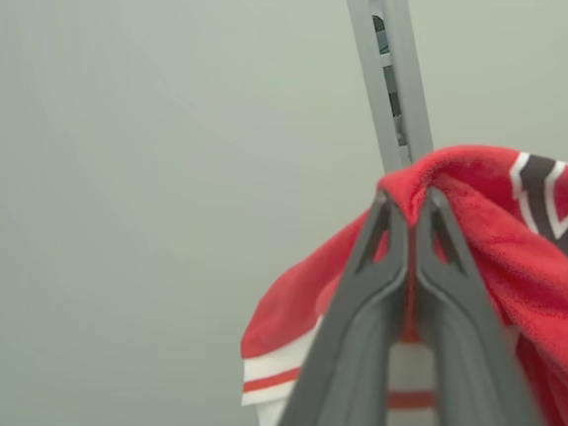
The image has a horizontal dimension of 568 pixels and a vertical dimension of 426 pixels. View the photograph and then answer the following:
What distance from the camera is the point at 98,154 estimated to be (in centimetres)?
62.3

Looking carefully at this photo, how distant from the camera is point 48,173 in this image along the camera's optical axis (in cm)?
62.1

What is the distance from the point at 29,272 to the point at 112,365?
0.158 metres

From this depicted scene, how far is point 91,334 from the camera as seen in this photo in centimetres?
68.5

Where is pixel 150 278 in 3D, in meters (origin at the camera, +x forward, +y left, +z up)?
(0.677, 0.164, -0.082)

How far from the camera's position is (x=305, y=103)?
2.105ft

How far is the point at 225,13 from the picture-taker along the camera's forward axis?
23.37 inches

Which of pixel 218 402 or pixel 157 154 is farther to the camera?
pixel 218 402

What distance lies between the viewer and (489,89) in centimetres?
67.4

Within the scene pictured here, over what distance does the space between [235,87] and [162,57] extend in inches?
3.47

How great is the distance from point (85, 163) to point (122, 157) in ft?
0.133

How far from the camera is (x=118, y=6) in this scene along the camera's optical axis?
1.886ft

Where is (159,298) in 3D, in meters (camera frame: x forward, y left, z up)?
(0.686, 0.155, -0.109)

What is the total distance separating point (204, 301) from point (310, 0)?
1.382 feet

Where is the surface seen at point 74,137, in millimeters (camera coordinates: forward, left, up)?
(613, 235, 88)

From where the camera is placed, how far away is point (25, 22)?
566 millimetres

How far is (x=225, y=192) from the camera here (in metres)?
0.660

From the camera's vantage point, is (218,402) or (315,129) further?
(218,402)

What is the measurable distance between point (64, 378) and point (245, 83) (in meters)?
0.439

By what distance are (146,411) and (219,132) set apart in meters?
0.396
